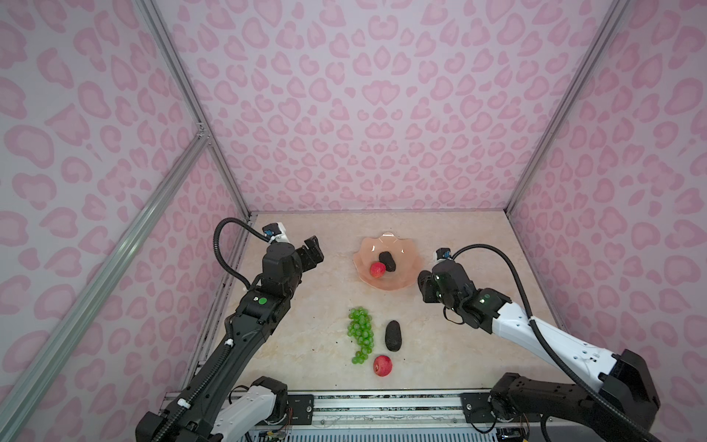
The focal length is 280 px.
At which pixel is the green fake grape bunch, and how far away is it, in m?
(360, 328), 0.850 m
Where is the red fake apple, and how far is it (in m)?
(383, 366), 0.777 m
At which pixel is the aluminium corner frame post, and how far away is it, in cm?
(183, 85), 82.5 cm
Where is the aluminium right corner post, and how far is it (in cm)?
(604, 34), 73.6 cm
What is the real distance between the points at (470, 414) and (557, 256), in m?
0.63
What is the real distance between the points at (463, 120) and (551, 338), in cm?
75.4
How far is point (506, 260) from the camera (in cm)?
63.0
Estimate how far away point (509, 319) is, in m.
0.53
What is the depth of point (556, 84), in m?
0.86
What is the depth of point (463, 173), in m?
1.12
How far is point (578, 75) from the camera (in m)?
0.82
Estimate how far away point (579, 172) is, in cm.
87.7
